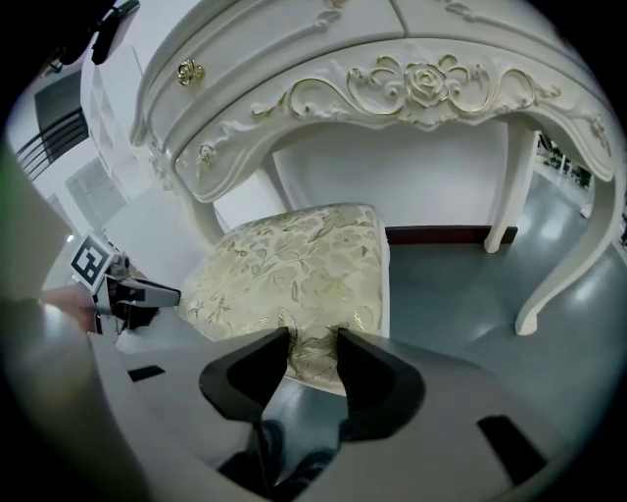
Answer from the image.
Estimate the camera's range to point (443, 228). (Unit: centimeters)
54.2 cm.
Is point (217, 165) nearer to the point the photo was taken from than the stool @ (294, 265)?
Nope.
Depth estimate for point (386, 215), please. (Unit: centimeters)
62.0 cm.
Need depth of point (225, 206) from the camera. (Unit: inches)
34.5 in.
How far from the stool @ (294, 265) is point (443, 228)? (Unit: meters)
0.739 m.
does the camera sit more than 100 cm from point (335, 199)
Nope.
